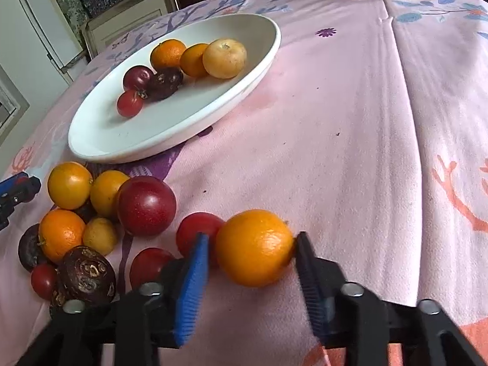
Which one, the yellow fruit at <105, 188> or the orange at <254, 243>, is not the leftmost of the two?
the orange
Suppose the yellow fruit at <105, 188> was accidentally set down in the orange at <254, 243>'s spot. To return it, should it go left or right in this view?
left
When the white plate at <100, 136> is dragged toward the photo's centre, which side of it leads, left or right?
right
